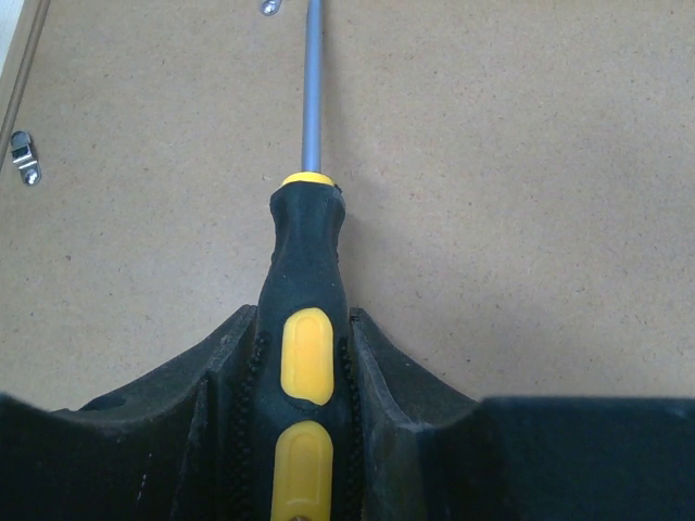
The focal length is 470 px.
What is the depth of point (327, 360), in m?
0.102
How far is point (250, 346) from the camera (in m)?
0.108
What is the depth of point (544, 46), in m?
0.168
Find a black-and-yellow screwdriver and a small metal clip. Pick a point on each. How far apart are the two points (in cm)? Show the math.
Black-and-yellow screwdriver: at (294, 426), depth ≈ 9.0 cm
Small metal clip: at (23, 147), depth ≈ 17.9 cm
Offset across the image ≈ 13.2 cm
Depth offset = 17.9 - 9.0 = 8.9 cm
Total distance = √(offset across the image² + depth offset²) = √(13.2² + 8.9²) = 15.9 cm
